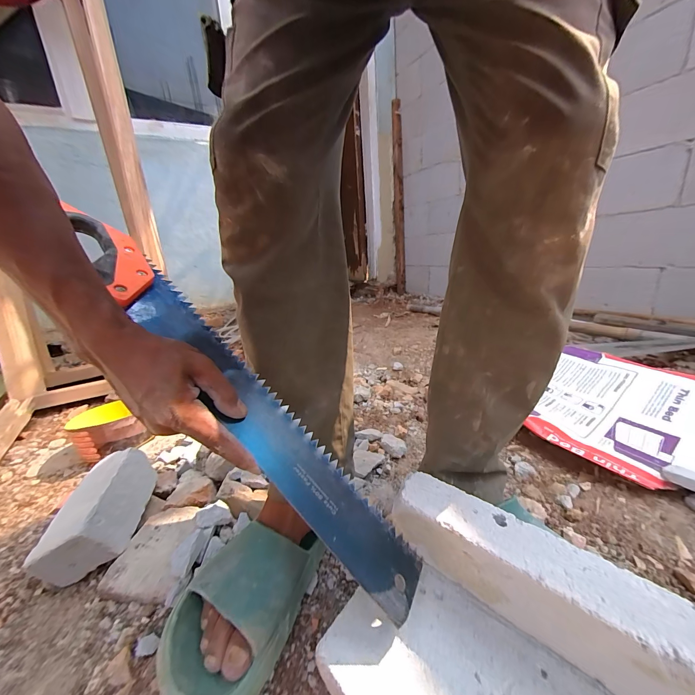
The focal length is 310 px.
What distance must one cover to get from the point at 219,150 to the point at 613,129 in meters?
0.34

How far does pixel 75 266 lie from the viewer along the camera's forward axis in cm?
25.2

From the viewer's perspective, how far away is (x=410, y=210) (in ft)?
7.21

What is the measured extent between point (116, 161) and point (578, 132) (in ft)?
4.85

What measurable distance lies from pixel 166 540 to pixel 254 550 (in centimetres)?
20.7

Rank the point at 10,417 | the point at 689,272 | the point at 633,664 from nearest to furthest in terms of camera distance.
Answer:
the point at 633,664
the point at 10,417
the point at 689,272

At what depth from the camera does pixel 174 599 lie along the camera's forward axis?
388 mm

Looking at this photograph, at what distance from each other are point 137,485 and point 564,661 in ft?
1.95

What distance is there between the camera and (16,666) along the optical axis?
1.159 feet

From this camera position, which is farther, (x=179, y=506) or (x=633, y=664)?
(x=179, y=506)

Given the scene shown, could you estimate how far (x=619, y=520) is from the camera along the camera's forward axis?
1.478 ft

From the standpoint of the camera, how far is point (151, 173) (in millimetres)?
1534

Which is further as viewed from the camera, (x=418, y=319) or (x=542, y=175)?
(x=418, y=319)

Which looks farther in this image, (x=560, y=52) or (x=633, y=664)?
(x=560, y=52)

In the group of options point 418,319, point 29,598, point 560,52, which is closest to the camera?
point 560,52

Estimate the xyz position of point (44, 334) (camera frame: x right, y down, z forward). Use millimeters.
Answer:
(-1348, -59, 1367)

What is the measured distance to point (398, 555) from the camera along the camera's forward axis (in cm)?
30.0

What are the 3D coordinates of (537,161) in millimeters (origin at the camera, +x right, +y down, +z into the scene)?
(158, -155, 257)

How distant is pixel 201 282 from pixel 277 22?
155.4 centimetres

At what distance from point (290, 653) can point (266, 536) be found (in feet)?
0.39

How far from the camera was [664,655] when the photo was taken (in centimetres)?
18.6

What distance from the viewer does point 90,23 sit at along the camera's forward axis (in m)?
1.07

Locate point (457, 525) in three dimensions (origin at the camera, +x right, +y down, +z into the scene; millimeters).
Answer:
(99, 160, 275)
